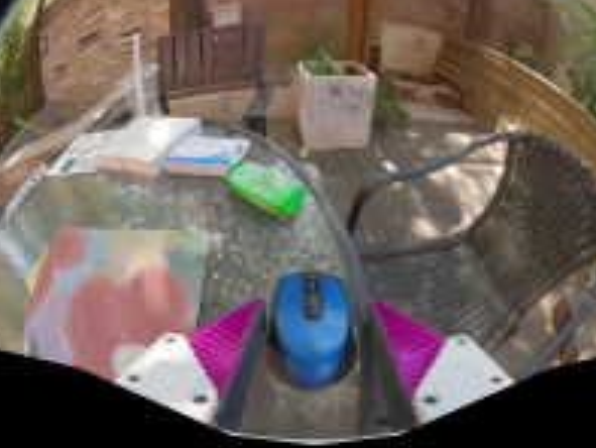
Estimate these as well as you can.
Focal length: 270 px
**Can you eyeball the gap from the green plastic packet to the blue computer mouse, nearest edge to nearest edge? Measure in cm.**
About 8.2cm

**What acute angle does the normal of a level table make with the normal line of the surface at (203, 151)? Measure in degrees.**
About 2 deg

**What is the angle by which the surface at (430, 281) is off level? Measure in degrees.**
About 2 deg

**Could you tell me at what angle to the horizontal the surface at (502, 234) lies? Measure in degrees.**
About 76 deg

